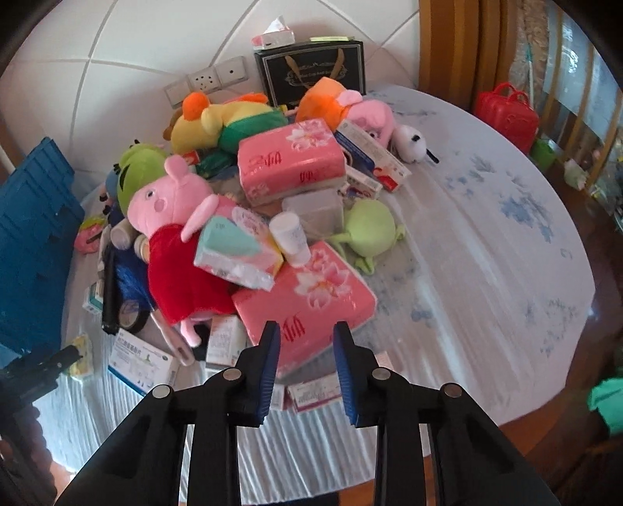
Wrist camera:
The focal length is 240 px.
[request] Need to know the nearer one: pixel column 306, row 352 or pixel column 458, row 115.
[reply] Pixel column 306, row 352
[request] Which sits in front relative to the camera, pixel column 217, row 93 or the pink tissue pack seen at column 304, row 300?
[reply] The pink tissue pack seen at column 304, row 300
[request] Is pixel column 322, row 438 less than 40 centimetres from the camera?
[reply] Yep
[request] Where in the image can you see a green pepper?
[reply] No green pepper in view
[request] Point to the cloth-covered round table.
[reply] column 487, row 241
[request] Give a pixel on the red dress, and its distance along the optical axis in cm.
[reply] column 175, row 234, 22.3 centimetres
